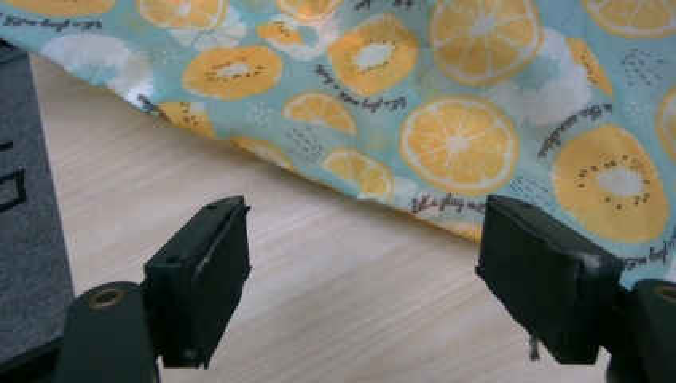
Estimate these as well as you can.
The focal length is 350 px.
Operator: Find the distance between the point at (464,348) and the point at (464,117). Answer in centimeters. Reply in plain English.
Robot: Best guess: 11 cm.
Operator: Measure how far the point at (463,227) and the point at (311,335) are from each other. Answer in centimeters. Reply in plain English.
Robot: Just about 8 cm.
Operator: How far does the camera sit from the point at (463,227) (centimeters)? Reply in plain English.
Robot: About 16 cm from the camera.
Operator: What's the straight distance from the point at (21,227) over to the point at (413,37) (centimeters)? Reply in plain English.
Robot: My estimate is 130 cm.
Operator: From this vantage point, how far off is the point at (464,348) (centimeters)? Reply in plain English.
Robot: I'd say 14 cm.
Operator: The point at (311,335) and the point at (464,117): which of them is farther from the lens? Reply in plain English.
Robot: I think the point at (464,117).
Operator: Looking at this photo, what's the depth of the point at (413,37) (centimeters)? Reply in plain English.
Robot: Maybe 18 cm.
